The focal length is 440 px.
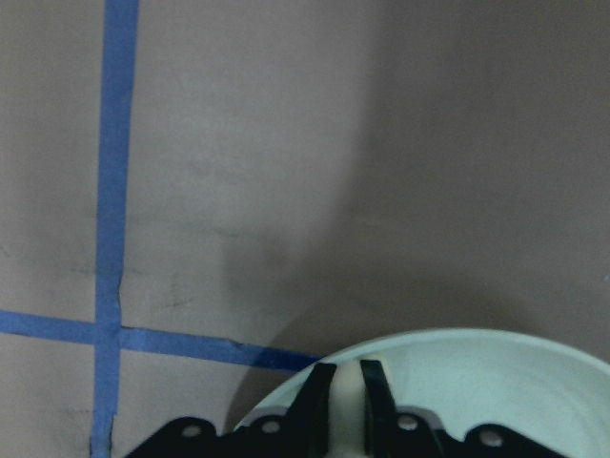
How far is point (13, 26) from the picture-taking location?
0.141 meters

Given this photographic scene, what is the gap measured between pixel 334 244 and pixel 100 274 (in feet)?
0.293

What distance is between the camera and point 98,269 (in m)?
0.167

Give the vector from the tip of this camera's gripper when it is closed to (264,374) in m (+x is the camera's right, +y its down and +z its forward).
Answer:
(-0.030, 0.001, 0.018)

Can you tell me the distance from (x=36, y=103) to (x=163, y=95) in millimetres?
43

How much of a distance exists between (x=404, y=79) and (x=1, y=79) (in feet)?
0.440

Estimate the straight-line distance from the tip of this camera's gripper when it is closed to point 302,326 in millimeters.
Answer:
27

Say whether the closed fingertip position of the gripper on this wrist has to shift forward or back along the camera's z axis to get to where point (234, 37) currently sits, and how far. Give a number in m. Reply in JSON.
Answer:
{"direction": "back", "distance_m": 0.018}

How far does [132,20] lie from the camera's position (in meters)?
0.141

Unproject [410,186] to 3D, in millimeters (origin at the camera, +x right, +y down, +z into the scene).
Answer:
(36, -15, 158)

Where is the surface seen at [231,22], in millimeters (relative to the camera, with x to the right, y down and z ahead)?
(-25, -66, 141)

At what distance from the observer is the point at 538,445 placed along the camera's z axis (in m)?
0.103

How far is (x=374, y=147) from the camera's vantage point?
0.154m

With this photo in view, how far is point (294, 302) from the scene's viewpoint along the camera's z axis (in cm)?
17.0

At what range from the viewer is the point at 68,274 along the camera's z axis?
16.7cm

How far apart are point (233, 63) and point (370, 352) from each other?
0.111 m

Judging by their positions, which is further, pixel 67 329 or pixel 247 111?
pixel 67 329

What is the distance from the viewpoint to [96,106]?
149mm

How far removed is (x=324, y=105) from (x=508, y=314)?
107 millimetres

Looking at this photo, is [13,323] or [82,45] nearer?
[82,45]

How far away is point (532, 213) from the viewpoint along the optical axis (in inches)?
6.32

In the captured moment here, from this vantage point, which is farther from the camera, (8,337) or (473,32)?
(8,337)

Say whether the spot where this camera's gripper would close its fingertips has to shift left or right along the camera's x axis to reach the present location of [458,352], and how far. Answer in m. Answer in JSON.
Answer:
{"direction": "right", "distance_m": 0.045}

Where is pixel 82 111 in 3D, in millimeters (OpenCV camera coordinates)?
(-77, -40, 149)
